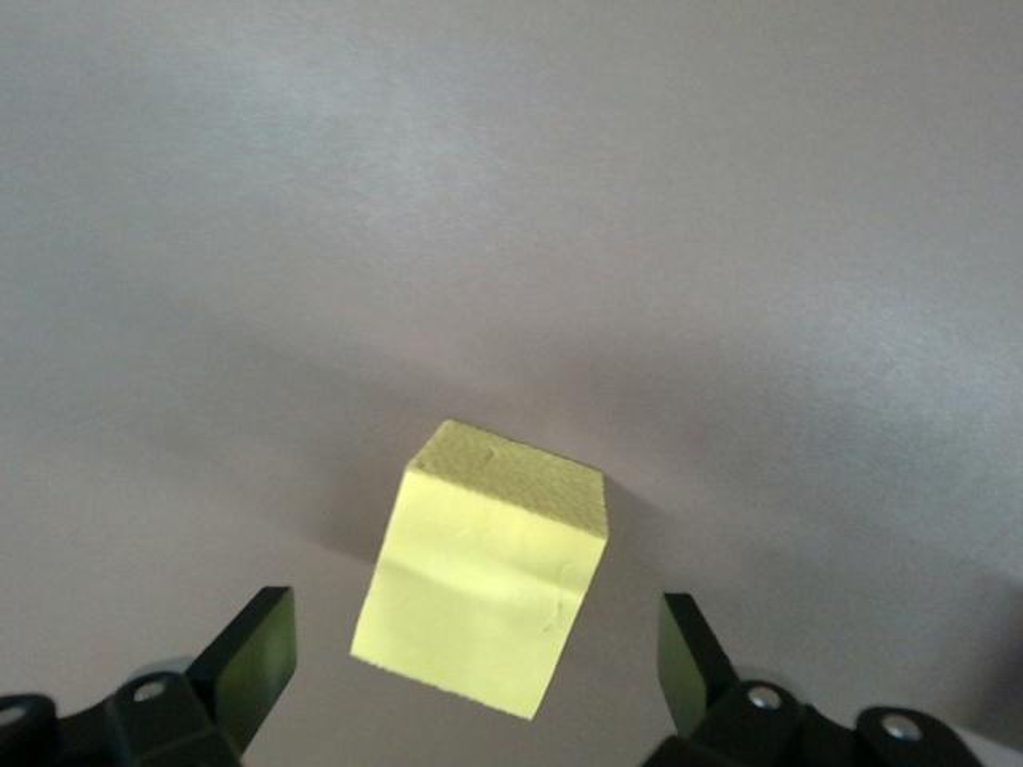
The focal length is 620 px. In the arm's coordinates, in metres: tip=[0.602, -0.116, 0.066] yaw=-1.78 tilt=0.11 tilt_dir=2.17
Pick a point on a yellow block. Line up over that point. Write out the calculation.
Yellow block: pixel (483, 566)
Going straight down, the gripper lands at: (483, 599)
Offset right in the image ≈ 0.000 m
Offset up in the image ≈ 0.010 m
Image right, in the arm's axes = (cos(yaw), sin(yaw)) = (cos(-1.78), sin(-1.78)) = (-0.208, -0.978)
Image up, in the arm's axes = (-sin(yaw), cos(yaw)) = (0.978, -0.208)
Move = offset right × image right + offset up × image up = 0.000 × (-0.208, -0.978) + 0.010 × (0.978, -0.208) = (0.010, -0.002) m
New position = tip + move = (0.602, -0.116) + (0.010, -0.002) = (0.612, -0.118) m
Distance to move = √(0.010² + (-0.002)²) = 0.010 m
Lined up before the move (within 0.02 m)? 0.010 < 0.02, so yes
